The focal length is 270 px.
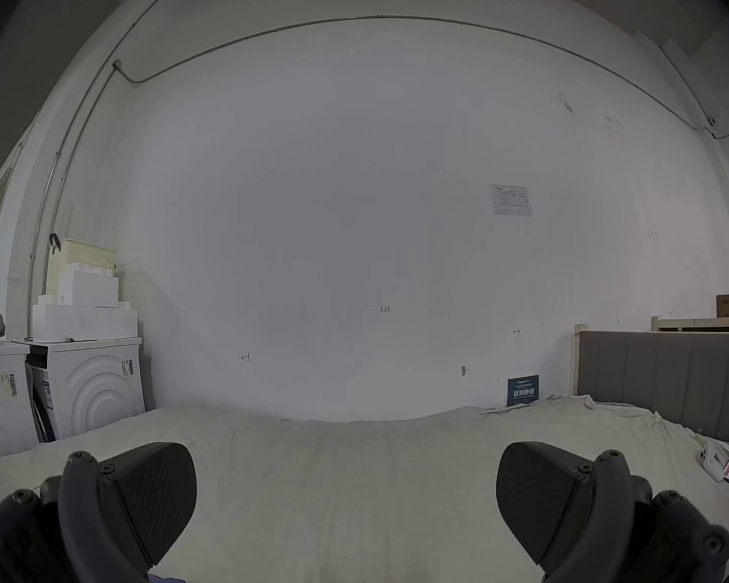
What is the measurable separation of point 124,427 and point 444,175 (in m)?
1.776

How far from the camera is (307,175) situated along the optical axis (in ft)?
4.096

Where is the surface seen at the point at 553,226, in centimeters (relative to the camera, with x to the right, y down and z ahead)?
(98.2, -34.9, 118.8)

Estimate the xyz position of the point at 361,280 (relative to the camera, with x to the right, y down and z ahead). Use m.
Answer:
(-0.014, -0.049, 1.185)

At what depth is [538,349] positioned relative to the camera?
112.4 cm

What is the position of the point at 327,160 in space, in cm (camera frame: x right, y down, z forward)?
(-17.5, -65.4, 125.4)

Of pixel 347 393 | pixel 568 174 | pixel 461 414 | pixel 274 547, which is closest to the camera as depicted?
pixel 274 547

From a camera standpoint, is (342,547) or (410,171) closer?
(342,547)

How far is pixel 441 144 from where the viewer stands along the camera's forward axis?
1248mm

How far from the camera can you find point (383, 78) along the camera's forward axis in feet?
4.287

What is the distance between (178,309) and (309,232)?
2.615 ft

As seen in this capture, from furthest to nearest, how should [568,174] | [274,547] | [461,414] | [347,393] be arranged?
[568,174], [347,393], [461,414], [274,547]

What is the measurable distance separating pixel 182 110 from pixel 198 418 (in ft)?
6.407

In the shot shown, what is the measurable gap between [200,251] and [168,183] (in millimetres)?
567

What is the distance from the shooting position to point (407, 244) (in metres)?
1.197

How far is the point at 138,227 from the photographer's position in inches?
50.02

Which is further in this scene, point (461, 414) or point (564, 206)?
point (564, 206)

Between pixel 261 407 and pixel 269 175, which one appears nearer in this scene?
pixel 261 407

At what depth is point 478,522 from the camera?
1.213 feet

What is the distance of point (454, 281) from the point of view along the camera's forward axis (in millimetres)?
1174

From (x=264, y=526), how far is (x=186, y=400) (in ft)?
3.535

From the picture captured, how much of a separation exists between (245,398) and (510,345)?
4.141 ft

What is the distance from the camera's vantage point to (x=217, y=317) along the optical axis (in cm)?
118.8
